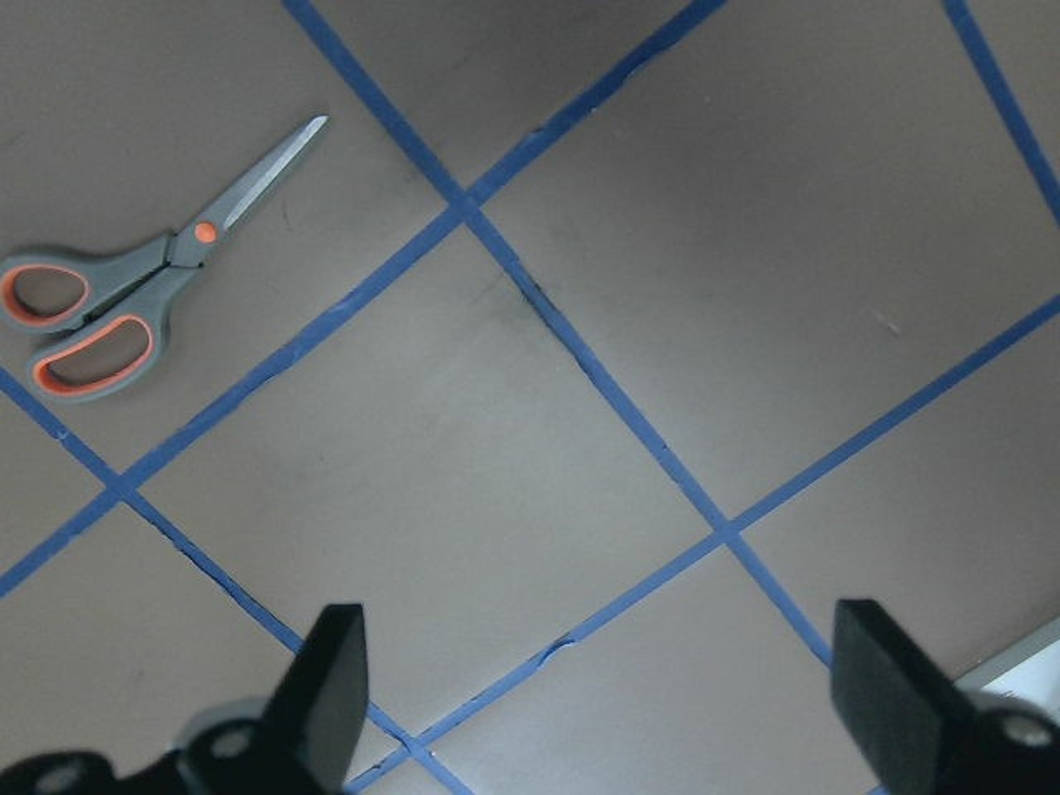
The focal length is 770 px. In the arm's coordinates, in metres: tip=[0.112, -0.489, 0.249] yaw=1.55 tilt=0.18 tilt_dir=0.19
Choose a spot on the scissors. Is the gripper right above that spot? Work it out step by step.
Scissors: pixel (120, 297)
Where the gripper would land: (539, 377)
Offset right in the picture ≈ -0.196 m
Offset up in the picture ≈ 0.050 m
Picture right, in the arm's axes = (cos(yaw), sin(yaw)) = (cos(1.55), sin(1.55)) = (0.021, 1.000)
Picture up, in the arm's axes = (-sin(yaw), cos(yaw)) = (-1.000, 0.021)
Move = offset right × picture right + offset up × picture up = -0.196 × (0.021, 1.000) + 0.050 × (-1.000, 0.021) = (-0.054, -0.195) m
New position = tip + move = (0.112, -0.489) + (-0.054, -0.195) = (0.058, -0.684) m
Distance to move = √((-0.054)² + (-0.195)²) = 0.202 m
Lined up (within 0.02 m)? 0.202 ≥ 0.02, so no
